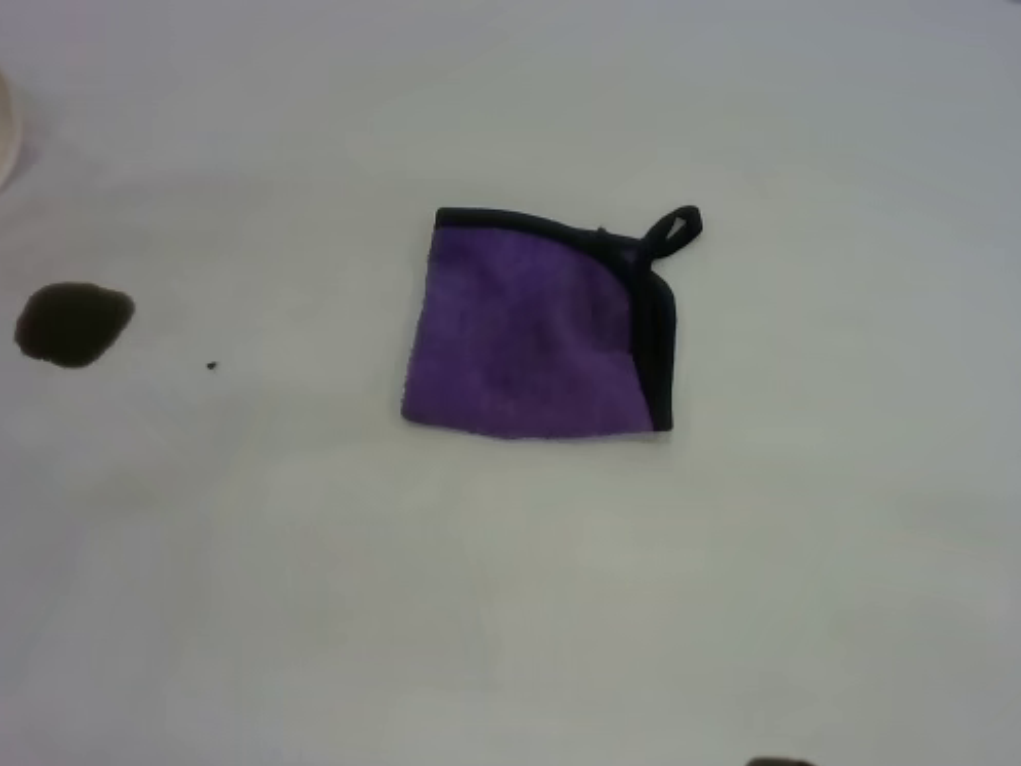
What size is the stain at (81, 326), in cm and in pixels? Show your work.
Real size ≈ 4.7 cm
Endpoints: (24, 309), (118, 338)
Apparent size = √((118 - 24)² + (338 - 309)²) = 98 px
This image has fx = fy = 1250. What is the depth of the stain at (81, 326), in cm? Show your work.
Distance from the camera = focal length · real size / apparent size = 1250 · 4.7 / 98 = 59.9 cm
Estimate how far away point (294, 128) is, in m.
0.65
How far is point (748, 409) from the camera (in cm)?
57.3
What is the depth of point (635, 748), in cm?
48.6
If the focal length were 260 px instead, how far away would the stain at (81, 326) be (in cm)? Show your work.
Distance from the camera = focal length · real size / apparent size = 260 · 4.7 / 98 = 12.5 cm
